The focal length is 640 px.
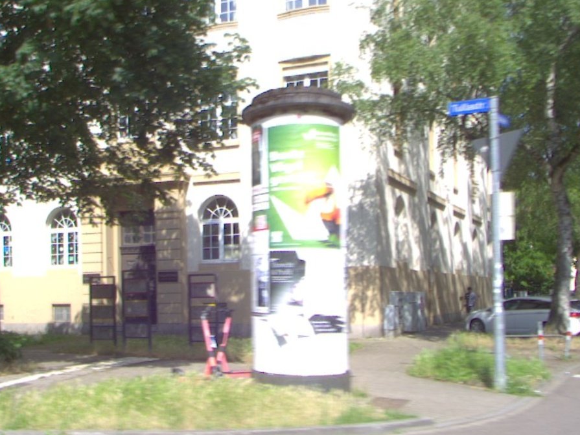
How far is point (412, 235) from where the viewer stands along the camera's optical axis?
2571cm

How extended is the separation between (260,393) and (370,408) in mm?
1333

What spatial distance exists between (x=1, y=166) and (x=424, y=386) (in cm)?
1086

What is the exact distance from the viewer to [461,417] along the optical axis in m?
7.96

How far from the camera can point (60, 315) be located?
24331 millimetres

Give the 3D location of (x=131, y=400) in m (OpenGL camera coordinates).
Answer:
(-1.81, -1.99, -6.98)

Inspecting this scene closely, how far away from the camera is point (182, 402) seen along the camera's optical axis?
6.97 metres

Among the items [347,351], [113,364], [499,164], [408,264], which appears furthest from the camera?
[408,264]

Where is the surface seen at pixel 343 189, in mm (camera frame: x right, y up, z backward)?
(760, 373, -9343)

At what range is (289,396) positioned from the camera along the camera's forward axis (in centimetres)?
746

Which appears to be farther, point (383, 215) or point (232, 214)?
point (232, 214)

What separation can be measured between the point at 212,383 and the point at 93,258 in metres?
16.5

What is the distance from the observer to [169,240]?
22765mm

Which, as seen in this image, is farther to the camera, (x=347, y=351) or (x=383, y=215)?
(x=383, y=215)

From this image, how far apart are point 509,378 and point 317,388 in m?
4.45

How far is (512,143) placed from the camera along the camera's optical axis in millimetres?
10400

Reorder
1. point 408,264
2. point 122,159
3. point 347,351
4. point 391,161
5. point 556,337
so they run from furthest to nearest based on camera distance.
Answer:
point 408,264
point 391,161
point 556,337
point 122,159
point 347,351

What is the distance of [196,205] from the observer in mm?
23146

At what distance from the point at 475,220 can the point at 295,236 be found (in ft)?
98.4

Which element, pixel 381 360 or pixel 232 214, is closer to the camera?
pixel 381 360

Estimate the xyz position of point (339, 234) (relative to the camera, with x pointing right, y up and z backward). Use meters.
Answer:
(0.69, -0.24, -9.14)

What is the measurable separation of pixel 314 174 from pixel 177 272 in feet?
47.4

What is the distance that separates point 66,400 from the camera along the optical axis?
7051 mm
